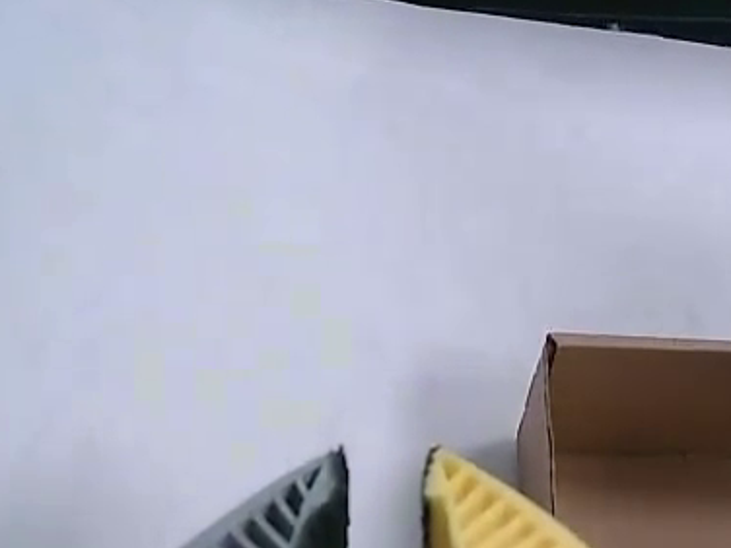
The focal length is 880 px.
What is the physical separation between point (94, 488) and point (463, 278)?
12.7 centimetres

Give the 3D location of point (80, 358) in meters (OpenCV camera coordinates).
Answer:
(-0.082, 0.024, 0.256)

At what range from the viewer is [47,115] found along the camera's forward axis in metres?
0.31

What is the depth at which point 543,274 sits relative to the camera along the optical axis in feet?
0.94

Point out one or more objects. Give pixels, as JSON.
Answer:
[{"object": "box", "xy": [726, 376]}]

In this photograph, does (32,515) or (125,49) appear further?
(125,49)

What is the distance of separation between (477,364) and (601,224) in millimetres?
74

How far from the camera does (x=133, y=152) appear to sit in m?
0.30

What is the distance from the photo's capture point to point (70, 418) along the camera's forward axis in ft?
0.81

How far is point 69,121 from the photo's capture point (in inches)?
12.09

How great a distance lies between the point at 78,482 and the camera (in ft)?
0.77

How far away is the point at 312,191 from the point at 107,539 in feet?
0.42

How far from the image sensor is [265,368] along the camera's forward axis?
25.9cm

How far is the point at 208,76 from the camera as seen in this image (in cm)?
32.6

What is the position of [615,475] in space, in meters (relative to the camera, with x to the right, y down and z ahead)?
(0.073, 0.059, 0.254)

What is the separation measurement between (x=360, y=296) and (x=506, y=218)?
61mm
